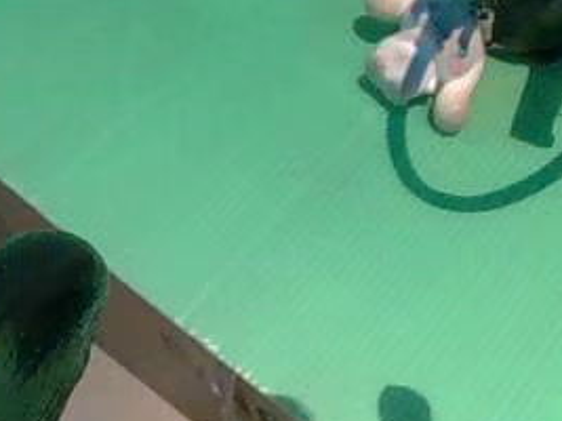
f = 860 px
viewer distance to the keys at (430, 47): 26 centimeters
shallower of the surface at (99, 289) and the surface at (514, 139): The surface at (99, 289)
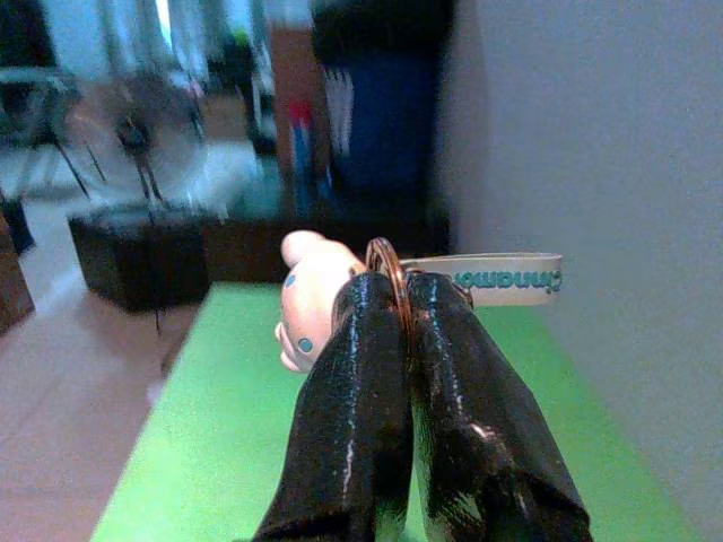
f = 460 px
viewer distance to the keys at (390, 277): 9 centimeters
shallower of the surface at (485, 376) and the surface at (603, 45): The surface at (485, 376)
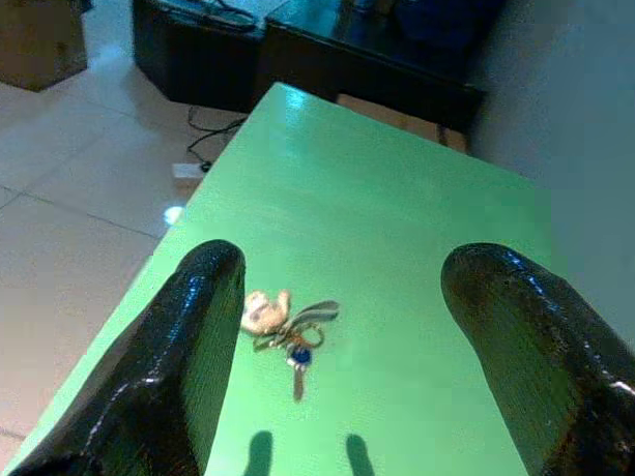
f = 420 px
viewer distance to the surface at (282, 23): 88 centimeters
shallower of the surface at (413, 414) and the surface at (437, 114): The surface at (413, 414)
